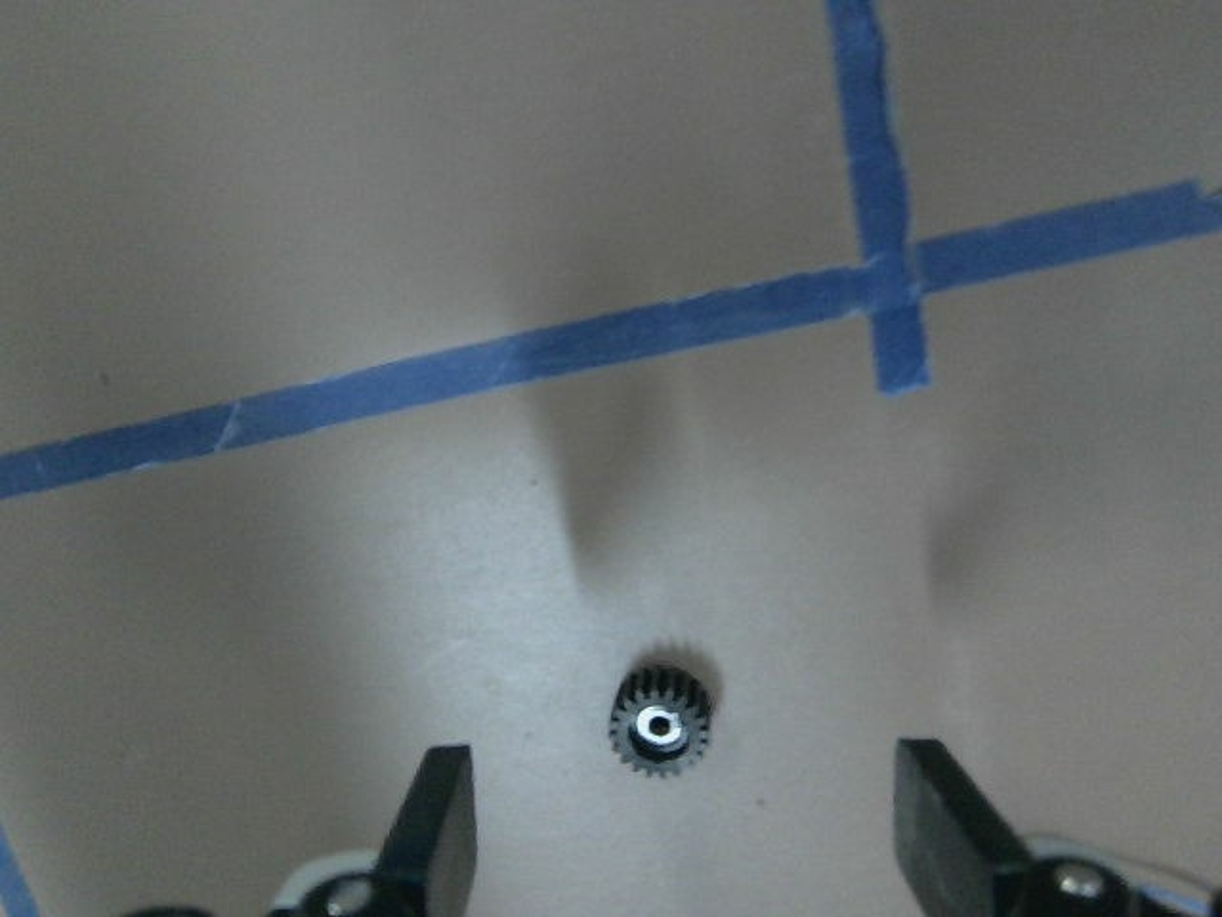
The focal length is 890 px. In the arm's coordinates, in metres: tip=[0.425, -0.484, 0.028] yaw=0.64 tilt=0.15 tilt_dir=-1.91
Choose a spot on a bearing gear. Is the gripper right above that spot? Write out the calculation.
Bearing gear: pixel (661, 726)
Where the gripper would land: (687, 701)
Error right in the picture ≈ -0.006 m
Error up in the picture ≈ -0.007 m
Picture right, in the arm's axes = (cos(yaw), sin(yaw)) = (cos(0.64), sin(0.64)) = (0.802, 0.597)
Picture up, in the arm's axes = (-sin(yaw), cos(yaw)) = (-0.597, 0.802)
Move = error right · picture right + error up · picture up = -0.006 · (0.802, 0.597) + (-0.007) · (-0.597, 0.802) = (-0.001, -0.009) m
Goal = tip + move = (0.425, -0.484) + (-0.001, -0.009) = (0.424, -0.493) m
Length of the move = √((-0.001)² + (-0.009)²) = 0.009 m
Lined up (within 0.02 m)? 0.009 < 0.02, so yes
